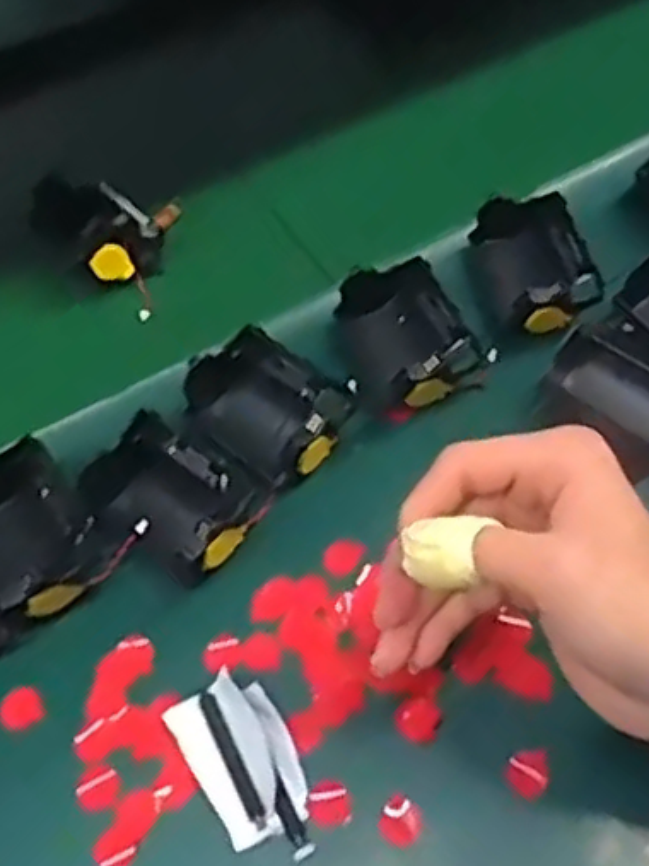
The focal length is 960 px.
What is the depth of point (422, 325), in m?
0.466
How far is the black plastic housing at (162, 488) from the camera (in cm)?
43.7
